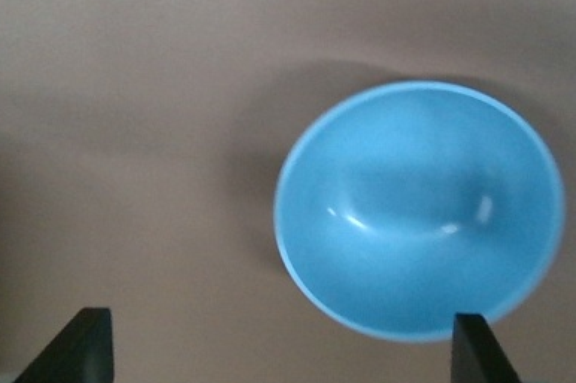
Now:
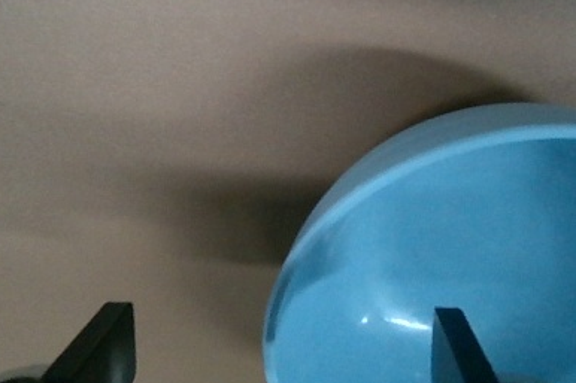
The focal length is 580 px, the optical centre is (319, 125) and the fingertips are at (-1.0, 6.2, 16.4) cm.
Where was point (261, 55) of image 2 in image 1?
[274, 67]
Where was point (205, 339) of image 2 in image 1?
[236, 257]
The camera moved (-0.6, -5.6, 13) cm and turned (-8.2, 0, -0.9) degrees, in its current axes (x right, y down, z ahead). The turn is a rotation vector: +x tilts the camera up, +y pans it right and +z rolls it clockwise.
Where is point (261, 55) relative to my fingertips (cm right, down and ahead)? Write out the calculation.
In image 1: (274, 67)
Lens distortion: small
Corrected for the turn = (274, 67) rotated by (8.2, 0, 0.9) degrees = (274, -19)
Parallax in y = -19 - 55 = -74 px
Pixels from centre = -19 - 125 = -144 px
Depth = (focal length * move down - pixels from centre * move ahead) / parallax = (580 * (-5.6) - (-144) * 13) / (-74) = (-3248 - (-1872)) / (-74) = -1376 / (-74) = 18.6 cm
Right of the camera = (x - centre x) * depth / focal length = (261 - 319) * 18.6 / 580 = -1.9 cm
Down from the camera = (y - centre y) * depth / focal length = (55 - 125) * 18.6 / 580 = -2.2 cm
Offset = (right, down, depth) - fingertips = (-1.9, -2.2, 18.6) - (-1.0, 6.2, 16.4) = (-0.9, -8.4, 2.2) cm
Would the fingertips close on that exact spot? no
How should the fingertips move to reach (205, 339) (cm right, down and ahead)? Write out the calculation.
In image 1: (236, 257)
Lens distortion: small
Corrected for the turn = (236, 257) rotated by (8.2, 0, 0.9) degrees = (236, 171)
Parallax in y = 171 - 339 = -168 px
Pixels from centre = 171 - 125 = 46 px
Depth = (focal length * move down - pixels from centre * move ahead) / parallax = (580 * (-5.6) - 46 * 13) / (-168) = (-3248 - 598) / (-168) = -3846 / (-168) = 22.9 cm
Right of the camera = (x - centre x) * depth / focal length = (205 - 319) * 22.9 / 580 = -4.5 cm
Down from the camera = (y - centre y) * depth / focal length = (339 - 125) * 22.9 / 580 = 8.4 cm
Offset = (right, down, depth) - fingertips = (-4.5, 8.4, 22.9) - (-1.0, 6.2, 16.4) = (-3.5, 2.2, 6.5) cm
Would the fingertips close on that exact spot? no
